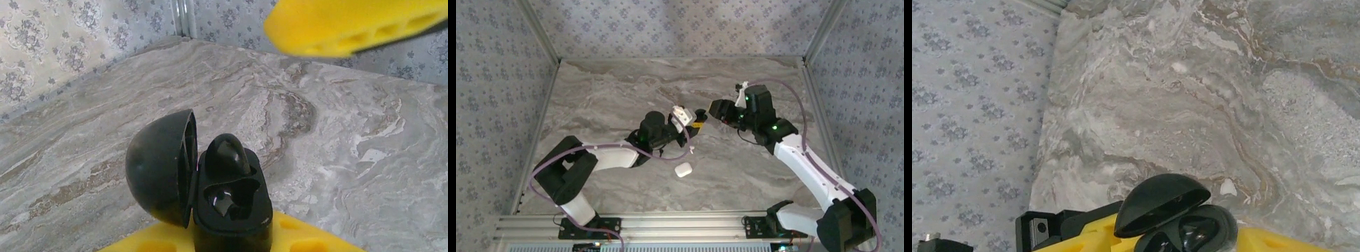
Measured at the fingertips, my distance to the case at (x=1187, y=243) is 4.8 cm.
